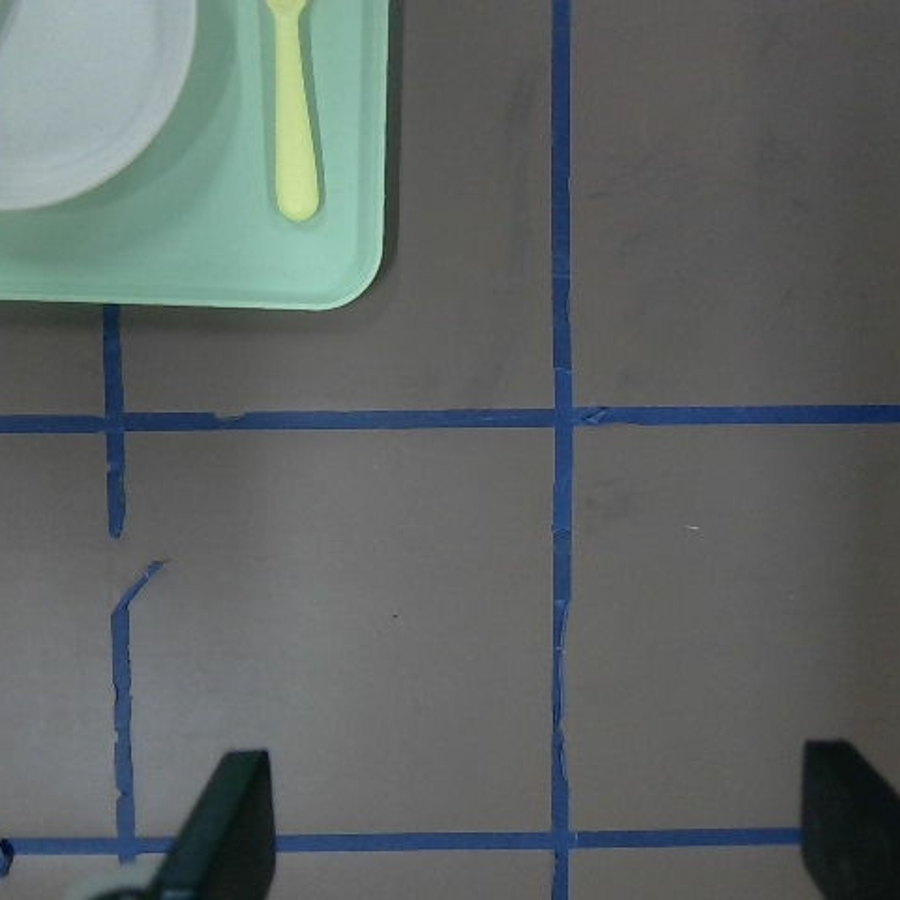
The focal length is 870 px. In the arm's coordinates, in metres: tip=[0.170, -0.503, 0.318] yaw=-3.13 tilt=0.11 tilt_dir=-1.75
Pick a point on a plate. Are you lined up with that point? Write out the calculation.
Plate: at (90, 74)
Spot straight below the gripper: (483, 561)
Error right in the picture ~ -0.202 m
Error up in the picture ~ 0.260 m
Picture right, in the arm's axes = (cos(yaw), sin(yaw)) = (cos(-3.13), sin(-3.13)) = (-1.000, -0.012)
Picture up, in the arm's axes = (-sin(yaw), cos(yaw)) = (0.012, -1.000)
Move = error right * picture right + error up * picture up = -0.202 * (-1.000, -0.012) + 0.260 * (0.012, -1.000) = (0.205, -0.258) m
Goal = tip + move = (0.170, -0.503) + (0.205, -0.258) = (0.375, -0.761) m
Length of the move = sqrt(0.205**2 + (-0.258)**2) = 0.330 m
Lined up (within 0.02 m)? 0.330 >= 0.02, so no
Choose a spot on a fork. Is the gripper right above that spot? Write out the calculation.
Fork: at (299, 195)
Spot straight below the gripper: (483, 561)
Error right in the picture ~ -0.094 m
Error up in the picture ~ 0.195 m
Picture right, in the arm's axes = (cos(yaw), sin(yaw)) = (cos(-3.13), sin(-3.13)) = (-1.000, -0.012)
Picture up, in the arm's axes = (-sin(yaw), cos(yaw)) = (0.012, -1.000)
Move = error right * picture right + error up * picture up = -0.094 * (-1.000, -0.012) + 0.195 * (0.012, -1.000) = (0.096, -0.194) m
Goal = tip + move = (0.170, -0.503) + (0.096, -0.194) = (0.266, -0.697) m
Length of the move = sqrt(0.096**2 + (-0.194)**2) = 0.216 m
Lined up (within 0.02 m)? 0.216 >= 0.02, so no
